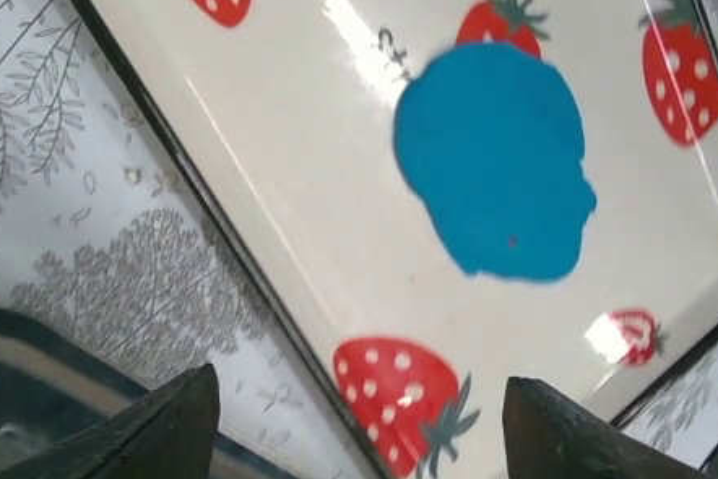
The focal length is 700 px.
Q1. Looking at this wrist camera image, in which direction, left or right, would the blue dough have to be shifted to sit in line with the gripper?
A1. left

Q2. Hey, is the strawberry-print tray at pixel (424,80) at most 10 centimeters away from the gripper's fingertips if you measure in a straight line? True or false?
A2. false

